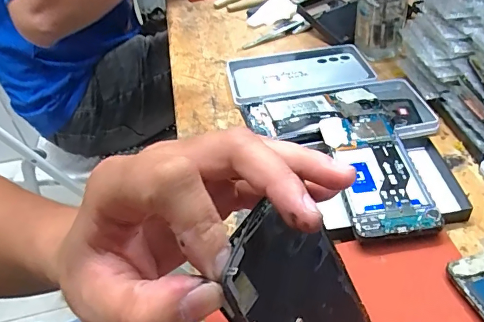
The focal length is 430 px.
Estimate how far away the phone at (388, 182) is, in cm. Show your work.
Edge pixels: (382, 136), (404, 236)
Actual size parallel to the image plane ≈ 9.5 cm
Size in pixels = √((404 - 382)² + (236 - 136)²) = 102 px
Distance = focal length · actual size / size in pixels = 430 · 9.5 / 102 = 40.0 cm
